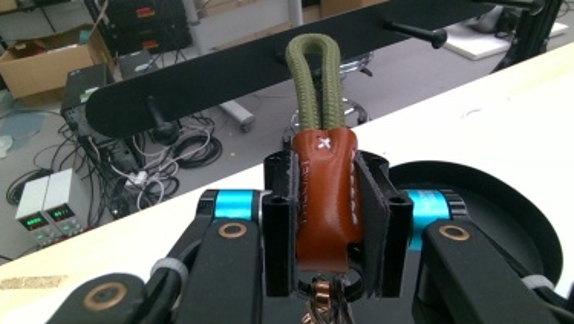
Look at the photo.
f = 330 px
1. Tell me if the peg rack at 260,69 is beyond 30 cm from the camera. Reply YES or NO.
NO
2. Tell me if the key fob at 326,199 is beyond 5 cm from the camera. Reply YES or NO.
YES
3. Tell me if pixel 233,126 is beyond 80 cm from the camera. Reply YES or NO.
YES
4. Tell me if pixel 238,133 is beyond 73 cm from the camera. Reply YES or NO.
YES
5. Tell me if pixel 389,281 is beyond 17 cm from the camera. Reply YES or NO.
NO
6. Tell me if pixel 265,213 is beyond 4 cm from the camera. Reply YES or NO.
YES
